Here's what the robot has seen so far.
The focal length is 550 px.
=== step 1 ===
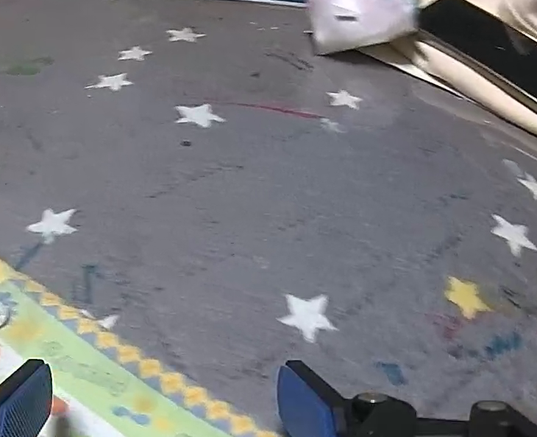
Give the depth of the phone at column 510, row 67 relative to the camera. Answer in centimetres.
38 cm or so.

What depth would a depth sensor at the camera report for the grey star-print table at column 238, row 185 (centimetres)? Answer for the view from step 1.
Maybe 28 cm.

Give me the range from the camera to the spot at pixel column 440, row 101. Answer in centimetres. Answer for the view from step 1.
38 cm, roughly.

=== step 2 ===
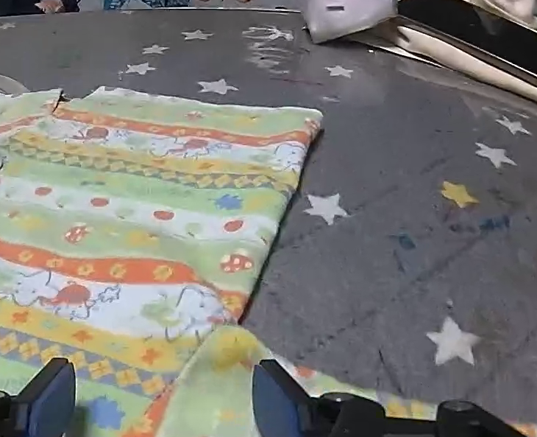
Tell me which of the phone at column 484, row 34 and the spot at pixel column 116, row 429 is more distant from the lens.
The phone at column 484, row 34 is further.

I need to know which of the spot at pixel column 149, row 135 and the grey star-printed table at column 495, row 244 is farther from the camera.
The spot at pixel column 149, row 135 is more distant.

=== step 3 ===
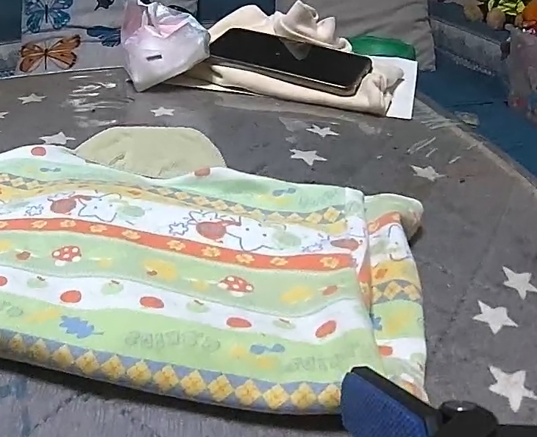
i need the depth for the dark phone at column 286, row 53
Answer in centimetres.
The dark phone at column 286, row 53 sits about 55 cm away.

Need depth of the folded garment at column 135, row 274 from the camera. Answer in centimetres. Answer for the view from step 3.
Its depth is about 23 cm.

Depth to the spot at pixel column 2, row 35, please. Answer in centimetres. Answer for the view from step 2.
Looks like 52 cm.

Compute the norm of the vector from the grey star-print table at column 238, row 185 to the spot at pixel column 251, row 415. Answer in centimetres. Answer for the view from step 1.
Estimated: 13 cm.

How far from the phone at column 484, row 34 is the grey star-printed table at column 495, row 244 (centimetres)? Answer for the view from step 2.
I get 27 cm.

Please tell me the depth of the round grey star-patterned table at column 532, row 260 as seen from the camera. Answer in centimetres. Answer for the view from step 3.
30 cm.

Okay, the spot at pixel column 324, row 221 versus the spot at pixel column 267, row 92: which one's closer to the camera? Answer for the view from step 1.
It looks like the spot at pixel column 324, row 221 is nearer.

